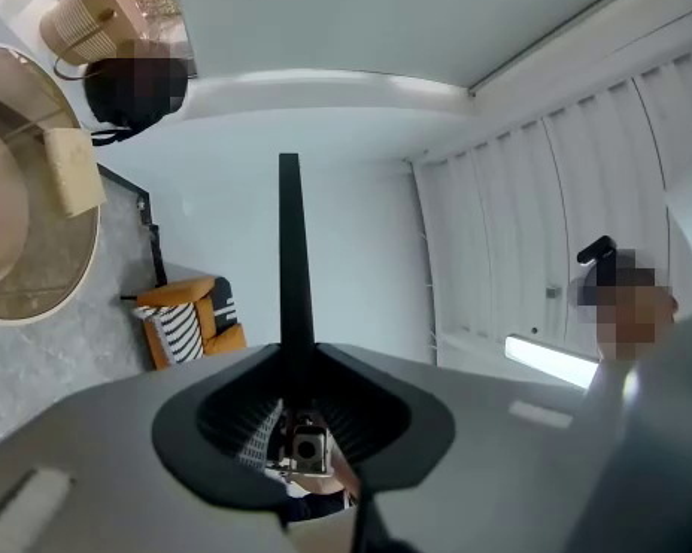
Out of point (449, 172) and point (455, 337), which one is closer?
point (449, 172)

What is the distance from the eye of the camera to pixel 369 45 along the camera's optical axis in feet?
2.360

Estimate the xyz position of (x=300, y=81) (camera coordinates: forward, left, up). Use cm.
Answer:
(82.1, 18.5, 93.6)

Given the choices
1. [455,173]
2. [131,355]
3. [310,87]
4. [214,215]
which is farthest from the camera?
[455,173]

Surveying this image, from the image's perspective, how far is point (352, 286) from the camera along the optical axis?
7.007 ft

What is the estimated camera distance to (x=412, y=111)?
1081 millimetres

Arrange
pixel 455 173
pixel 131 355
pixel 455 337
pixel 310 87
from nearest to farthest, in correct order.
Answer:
pixel 310 87
pixel 131 355
pixel 455 173
pixel 455 337

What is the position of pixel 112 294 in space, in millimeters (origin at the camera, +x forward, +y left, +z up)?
(890, 1314, -166)

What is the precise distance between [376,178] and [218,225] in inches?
61.51

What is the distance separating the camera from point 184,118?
0.656m

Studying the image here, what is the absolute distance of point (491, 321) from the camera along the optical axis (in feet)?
6.798

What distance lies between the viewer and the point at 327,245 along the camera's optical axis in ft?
6.556

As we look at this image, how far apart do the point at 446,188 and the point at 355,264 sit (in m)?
1.215

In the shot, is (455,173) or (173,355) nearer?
(173,355)

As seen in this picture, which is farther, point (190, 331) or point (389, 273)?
point (389, 273)

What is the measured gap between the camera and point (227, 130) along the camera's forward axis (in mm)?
859

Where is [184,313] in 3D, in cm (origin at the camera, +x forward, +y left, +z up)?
(120.8, 100.4, -27.3)

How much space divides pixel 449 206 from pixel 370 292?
1181mm

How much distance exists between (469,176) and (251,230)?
6.619 ft

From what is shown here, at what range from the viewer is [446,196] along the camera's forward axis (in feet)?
7.095

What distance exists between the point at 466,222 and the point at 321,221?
1381mm

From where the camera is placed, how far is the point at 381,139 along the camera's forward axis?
1.477 meters

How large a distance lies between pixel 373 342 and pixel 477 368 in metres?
1.152
